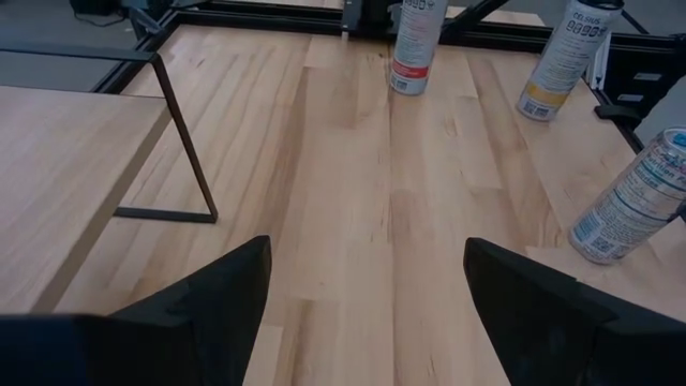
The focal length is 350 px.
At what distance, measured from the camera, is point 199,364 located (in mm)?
63

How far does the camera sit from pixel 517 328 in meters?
0.081

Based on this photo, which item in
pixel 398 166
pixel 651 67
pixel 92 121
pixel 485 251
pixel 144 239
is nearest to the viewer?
pixel 485 251

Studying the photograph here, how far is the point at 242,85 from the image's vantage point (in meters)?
0.522

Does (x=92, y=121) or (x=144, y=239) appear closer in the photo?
(x=92, y=121)

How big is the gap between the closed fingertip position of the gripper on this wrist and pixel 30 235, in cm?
17.6

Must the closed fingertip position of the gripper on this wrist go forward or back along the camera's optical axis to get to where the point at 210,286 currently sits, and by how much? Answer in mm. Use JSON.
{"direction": "back", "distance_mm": 39}

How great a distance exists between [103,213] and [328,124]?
12.69 inches

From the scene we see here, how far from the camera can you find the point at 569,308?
2.57 inches

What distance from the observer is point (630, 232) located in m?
0.307

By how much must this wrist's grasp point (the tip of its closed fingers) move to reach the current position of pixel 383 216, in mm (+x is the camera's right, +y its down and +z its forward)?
(31, 2, 266)

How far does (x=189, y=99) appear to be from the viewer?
0.494 m

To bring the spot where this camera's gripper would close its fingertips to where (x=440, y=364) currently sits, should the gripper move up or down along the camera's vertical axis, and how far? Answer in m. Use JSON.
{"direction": "down", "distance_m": 0.117}

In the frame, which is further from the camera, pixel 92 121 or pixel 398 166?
pixel 398 166

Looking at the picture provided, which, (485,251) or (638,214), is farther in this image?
(638,214)

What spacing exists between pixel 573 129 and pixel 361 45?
369 mm

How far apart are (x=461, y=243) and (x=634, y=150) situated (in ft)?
1.056

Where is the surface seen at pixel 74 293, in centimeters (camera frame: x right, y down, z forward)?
(-23.8, 8.5, 30.2)

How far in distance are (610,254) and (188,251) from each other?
40.9cm

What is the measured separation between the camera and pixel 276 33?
63.6cm

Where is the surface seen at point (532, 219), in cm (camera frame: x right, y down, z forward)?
(20.8, 2.5, 38.4)

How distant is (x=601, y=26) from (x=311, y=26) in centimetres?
45.0

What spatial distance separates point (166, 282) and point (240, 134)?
0.689 feet

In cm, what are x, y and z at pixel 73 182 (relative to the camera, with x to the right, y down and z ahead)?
(-15.3, -0.8, 19.3)

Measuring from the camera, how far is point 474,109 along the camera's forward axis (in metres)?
0.512

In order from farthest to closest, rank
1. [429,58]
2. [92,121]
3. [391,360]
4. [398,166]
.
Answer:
[429,58] → [398,166] → [391,360] → [92,121]

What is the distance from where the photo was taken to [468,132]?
477mm
